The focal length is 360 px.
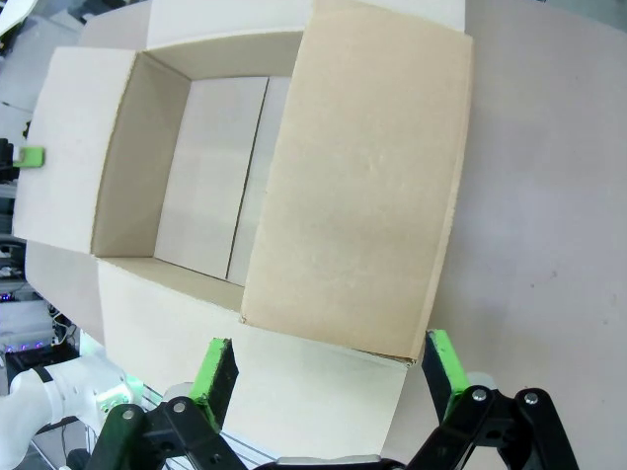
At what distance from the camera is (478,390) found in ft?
0.30

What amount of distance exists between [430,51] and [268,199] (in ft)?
0.49

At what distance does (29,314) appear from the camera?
5.369 feet

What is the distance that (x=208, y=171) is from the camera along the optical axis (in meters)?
0.41

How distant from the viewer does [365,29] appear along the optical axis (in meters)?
0.21

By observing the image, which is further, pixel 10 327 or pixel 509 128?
pixel 10 327

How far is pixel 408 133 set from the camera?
0.22m

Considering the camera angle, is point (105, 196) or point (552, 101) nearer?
point (552, 101)

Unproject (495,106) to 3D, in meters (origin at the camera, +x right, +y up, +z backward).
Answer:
(0.179, 0.128, -0.307)

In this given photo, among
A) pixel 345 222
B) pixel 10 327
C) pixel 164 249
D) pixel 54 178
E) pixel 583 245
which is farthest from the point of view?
pixel 10 327

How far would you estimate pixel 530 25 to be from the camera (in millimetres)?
291

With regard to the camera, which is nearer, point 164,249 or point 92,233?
point 92,233

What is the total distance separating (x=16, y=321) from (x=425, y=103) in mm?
2356

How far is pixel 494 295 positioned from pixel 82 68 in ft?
1.67

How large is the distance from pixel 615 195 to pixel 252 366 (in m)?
0.38

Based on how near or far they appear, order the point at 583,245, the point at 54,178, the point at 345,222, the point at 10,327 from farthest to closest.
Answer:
the point at 10,327 > the point at 54,178 > the point at 583,245 > the point at 345,222

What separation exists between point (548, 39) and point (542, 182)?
0.16 metres

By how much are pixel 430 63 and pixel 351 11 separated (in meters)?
0.07

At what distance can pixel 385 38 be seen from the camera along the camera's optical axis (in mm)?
214

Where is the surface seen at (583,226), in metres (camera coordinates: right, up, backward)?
(0.256, 0.009, -0.273)

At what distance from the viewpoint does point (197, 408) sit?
9.1 centimetres

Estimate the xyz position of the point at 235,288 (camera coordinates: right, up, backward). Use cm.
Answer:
(-8.2, -5.6, -36.7)

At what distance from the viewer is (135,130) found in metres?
0.37
